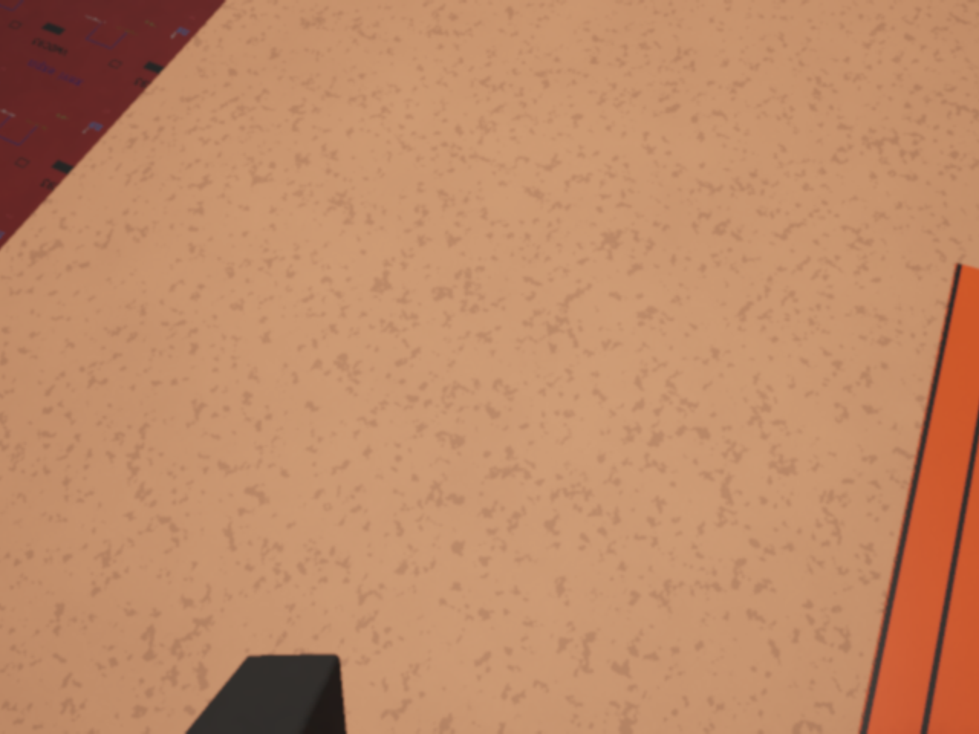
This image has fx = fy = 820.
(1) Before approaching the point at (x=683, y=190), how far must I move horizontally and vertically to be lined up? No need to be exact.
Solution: 19mm to the right and 49mm up
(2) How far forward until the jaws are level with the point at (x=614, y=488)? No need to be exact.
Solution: about 103mm
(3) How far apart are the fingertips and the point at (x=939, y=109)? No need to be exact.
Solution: about 201mm
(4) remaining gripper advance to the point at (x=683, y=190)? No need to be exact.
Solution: about 153mm
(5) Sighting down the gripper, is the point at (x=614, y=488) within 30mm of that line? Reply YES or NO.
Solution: YES
